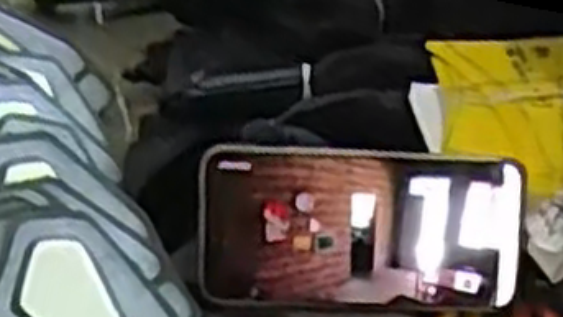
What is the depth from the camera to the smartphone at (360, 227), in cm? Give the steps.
Edge pixels: (197, 225), (522, 235)
True size parallel to the image plane ≈ 15.7 cm
Apparent size = √((522 − 197)² + (235 − 225)²) = 325 px
Focal length ≈ 1170 px
Distance = focal length × true size / apparent size = 1170 × 15.7 / 325 = 56.5 cm
